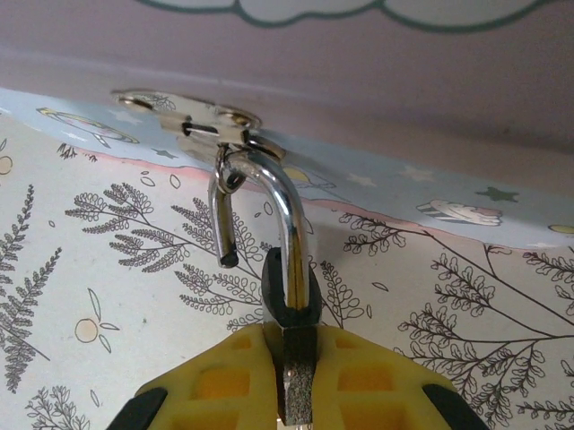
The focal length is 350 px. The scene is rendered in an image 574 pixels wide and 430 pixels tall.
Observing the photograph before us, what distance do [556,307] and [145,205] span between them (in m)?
0.129

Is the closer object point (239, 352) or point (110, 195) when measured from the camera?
point (239, 352)

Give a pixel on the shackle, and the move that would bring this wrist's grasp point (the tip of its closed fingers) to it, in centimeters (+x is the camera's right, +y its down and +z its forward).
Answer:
[282,202], offset (-0.2, -3.8, -2.6)

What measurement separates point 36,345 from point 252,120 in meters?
0.119

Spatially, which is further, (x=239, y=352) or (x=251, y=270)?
(x=251, y=270)

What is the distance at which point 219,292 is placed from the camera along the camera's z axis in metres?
0.111

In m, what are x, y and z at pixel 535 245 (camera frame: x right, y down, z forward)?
(0.064, 0.008, 0.090)

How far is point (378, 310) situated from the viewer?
0.338ft

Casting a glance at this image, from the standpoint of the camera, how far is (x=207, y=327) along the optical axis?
0.110 meters

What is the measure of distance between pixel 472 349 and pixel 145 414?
0.279 ft

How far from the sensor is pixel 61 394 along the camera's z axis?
0.374 feet

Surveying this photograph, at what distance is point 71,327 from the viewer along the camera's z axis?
11.7cm

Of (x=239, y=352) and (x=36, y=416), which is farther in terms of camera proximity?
(x=36, y=416)

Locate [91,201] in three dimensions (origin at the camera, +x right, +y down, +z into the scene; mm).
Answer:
(-71, -5, 125)

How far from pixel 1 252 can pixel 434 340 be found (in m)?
0.151

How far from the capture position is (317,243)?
0.358ft

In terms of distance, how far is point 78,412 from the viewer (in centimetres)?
11.2

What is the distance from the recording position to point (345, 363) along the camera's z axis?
7.2 cm
